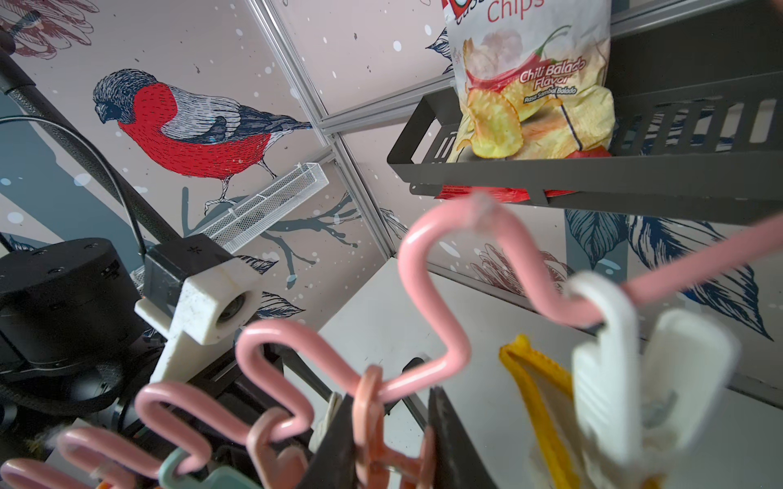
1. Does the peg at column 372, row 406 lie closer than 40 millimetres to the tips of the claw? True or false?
True.
